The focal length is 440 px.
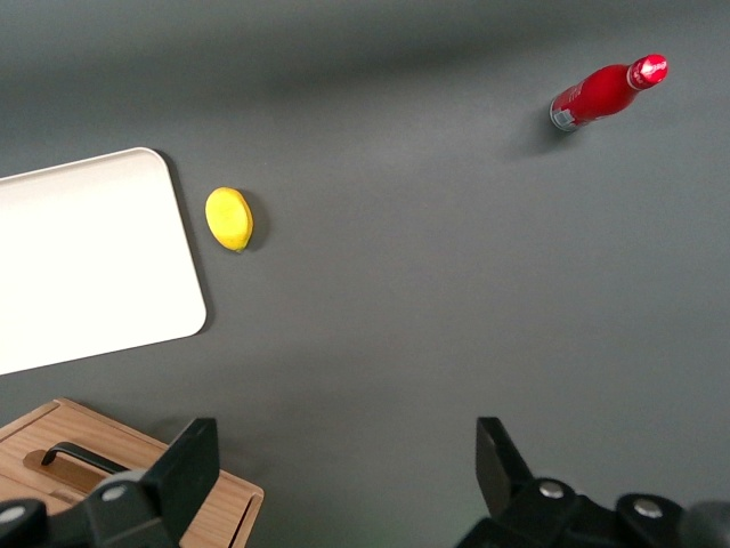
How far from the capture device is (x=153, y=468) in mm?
109

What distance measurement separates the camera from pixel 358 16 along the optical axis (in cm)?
57.3

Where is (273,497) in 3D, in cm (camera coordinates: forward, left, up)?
(68.0, 15.1, -34.7)

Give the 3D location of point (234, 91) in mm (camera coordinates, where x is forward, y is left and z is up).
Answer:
(588, 183, 245)

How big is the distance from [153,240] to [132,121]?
0.533ft

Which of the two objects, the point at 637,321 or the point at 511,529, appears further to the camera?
the point at 637,321

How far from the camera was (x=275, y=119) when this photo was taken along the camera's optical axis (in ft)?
1.95

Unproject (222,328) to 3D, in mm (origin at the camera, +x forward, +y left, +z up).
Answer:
(638, 214, -78)

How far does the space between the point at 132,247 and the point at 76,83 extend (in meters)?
0.23

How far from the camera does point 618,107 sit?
0.45 metres

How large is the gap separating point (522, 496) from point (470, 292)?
0.55 m

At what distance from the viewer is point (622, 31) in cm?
57.5

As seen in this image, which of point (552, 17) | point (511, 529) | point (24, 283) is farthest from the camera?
point (24, 283)

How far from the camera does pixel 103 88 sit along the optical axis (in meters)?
0.59

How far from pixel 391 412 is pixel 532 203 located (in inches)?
14.35

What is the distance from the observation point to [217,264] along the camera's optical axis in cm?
62.3

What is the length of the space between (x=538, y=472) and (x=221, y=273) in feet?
1.85

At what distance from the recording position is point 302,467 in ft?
2.21

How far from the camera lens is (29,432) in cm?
57.0

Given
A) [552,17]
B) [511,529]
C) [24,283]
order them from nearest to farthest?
[511,529], [552,17], [24,283]

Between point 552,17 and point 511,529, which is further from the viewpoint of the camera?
point 552,17

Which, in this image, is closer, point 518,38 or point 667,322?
point 518,38

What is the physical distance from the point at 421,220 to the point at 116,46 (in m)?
0.47
